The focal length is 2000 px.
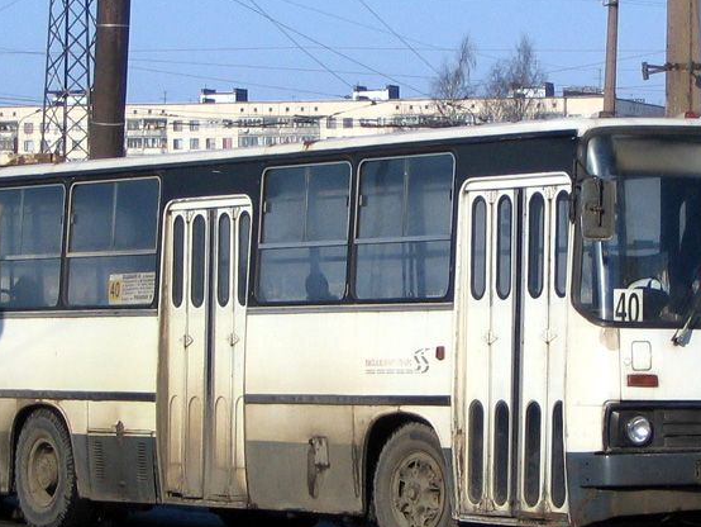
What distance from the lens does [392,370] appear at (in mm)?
13915

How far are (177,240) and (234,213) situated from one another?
2.51 feet

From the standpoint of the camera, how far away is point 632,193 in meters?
12.7

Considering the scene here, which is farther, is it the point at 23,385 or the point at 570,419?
the point at 23,385

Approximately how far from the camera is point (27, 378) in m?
17.4

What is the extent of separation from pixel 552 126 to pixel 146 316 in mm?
4534

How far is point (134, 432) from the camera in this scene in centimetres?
1623

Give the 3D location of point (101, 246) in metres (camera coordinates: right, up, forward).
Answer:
(-2.10, 0.14, 16.81)

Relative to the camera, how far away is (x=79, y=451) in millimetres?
16798

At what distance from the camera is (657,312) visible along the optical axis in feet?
41.3

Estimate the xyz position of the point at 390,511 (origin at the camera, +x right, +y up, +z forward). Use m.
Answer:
(0.28, -1.72, 13.93)

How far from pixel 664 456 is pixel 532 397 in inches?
37.7

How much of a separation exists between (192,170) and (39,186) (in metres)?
2.20

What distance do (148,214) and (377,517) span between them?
3.65m

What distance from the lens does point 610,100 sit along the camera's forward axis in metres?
33.9

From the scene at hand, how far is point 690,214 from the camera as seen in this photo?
504 inches

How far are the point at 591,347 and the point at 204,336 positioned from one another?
410 centimetres

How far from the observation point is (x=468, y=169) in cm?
1354

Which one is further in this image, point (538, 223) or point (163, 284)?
point (163, 284)

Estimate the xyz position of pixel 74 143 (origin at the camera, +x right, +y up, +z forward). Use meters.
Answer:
(-7.57, 3.27, 54.53)

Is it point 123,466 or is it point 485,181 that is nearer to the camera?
point 485,181
